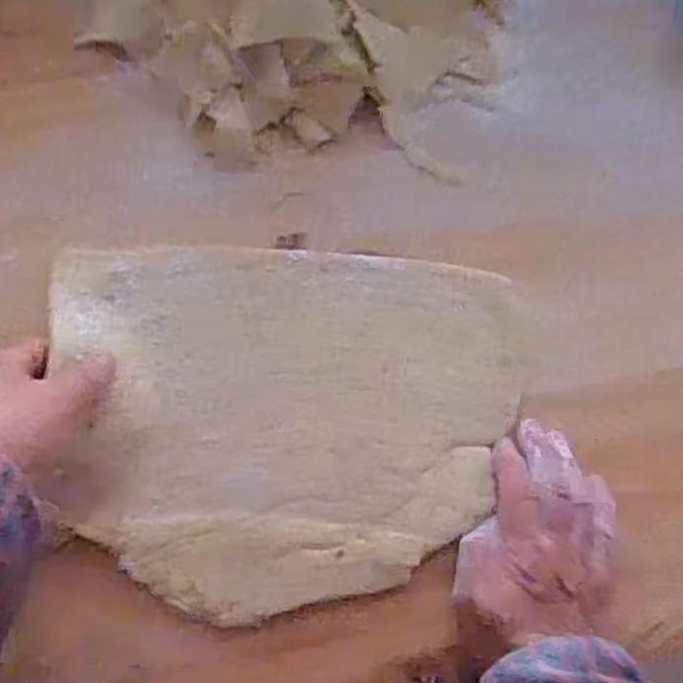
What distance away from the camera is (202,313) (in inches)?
20.68

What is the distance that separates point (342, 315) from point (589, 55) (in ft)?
0.873

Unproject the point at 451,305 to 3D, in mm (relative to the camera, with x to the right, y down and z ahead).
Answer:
(73, -23, 542)

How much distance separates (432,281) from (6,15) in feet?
1.263

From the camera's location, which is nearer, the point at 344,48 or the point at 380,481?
the point at 380,481

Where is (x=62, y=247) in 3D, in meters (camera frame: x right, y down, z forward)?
(-0.188, -0.063, 0.526)

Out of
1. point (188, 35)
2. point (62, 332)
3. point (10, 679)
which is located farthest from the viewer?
point (188, 35)

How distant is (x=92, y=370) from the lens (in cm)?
46.7

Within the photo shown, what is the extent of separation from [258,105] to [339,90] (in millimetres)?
57

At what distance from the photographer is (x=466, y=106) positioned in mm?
595

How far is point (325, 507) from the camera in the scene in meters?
0.496

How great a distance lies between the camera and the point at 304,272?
21.35 inches

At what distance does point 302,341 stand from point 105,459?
0.491 feet

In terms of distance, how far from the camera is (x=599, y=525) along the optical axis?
1.625 ft

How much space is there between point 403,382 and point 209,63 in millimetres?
254

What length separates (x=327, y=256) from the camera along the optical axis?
21.54 inches

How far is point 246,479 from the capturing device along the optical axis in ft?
1.635

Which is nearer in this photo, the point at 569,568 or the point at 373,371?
the point at 569,568

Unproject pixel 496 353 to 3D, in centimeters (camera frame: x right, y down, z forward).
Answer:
(10.1, 0.9, 53.2)

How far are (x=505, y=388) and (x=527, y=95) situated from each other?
220mm

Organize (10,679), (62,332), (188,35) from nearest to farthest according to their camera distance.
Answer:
(10,679) < (62,332) < (188,35)

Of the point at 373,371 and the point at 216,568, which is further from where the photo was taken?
the point at 373,371

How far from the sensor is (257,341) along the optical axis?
0.523 m
